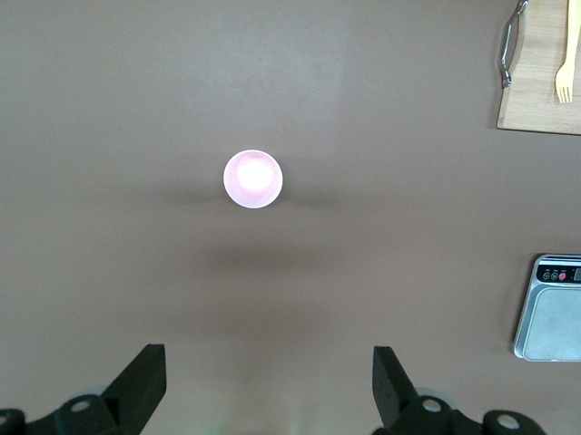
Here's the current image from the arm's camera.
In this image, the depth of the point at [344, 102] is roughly 51.1 centimeters.
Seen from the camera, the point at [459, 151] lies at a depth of 54.2 centimeters.
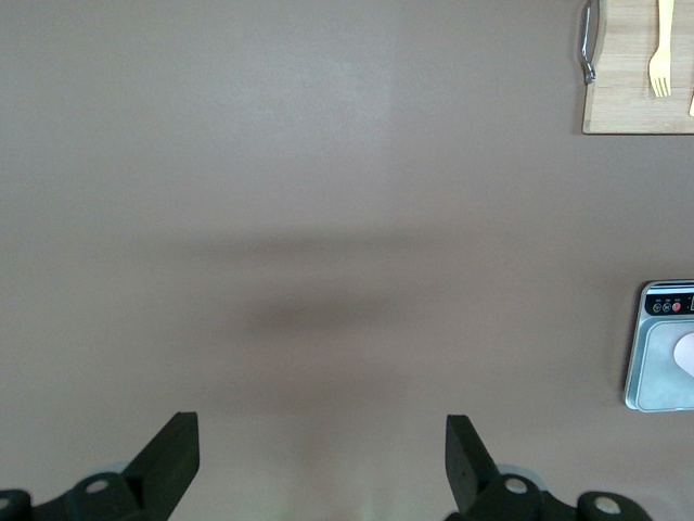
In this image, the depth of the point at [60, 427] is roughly 58.0 centimeters.
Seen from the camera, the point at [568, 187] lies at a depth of 54.8 centimeters.
